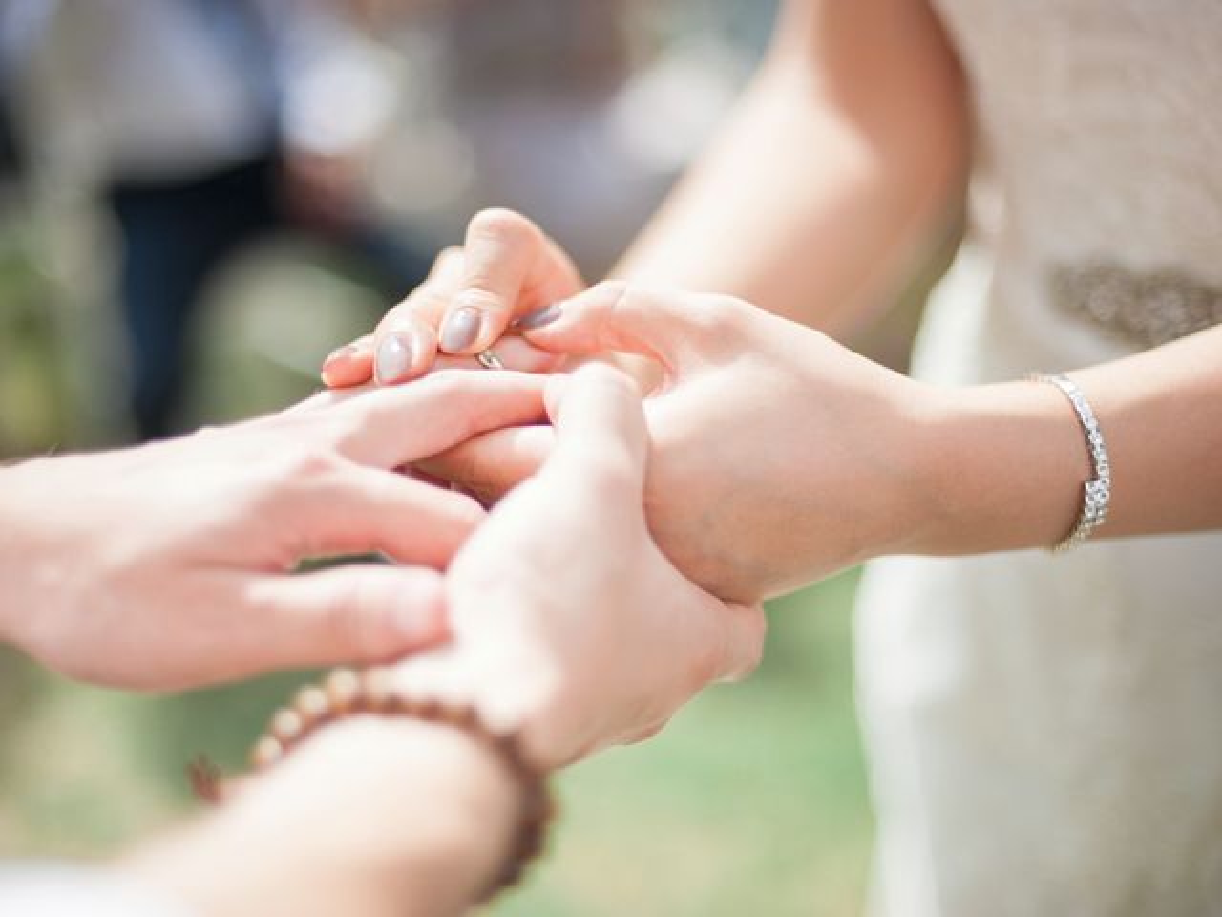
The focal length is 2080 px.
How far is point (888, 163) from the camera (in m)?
0.768
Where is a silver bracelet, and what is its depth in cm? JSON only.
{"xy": [1096, 459], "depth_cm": 62.2}
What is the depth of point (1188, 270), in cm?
69.7
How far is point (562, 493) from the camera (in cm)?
56.3
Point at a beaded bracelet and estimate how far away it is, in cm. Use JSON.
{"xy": [396, 703], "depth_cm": 51.6}
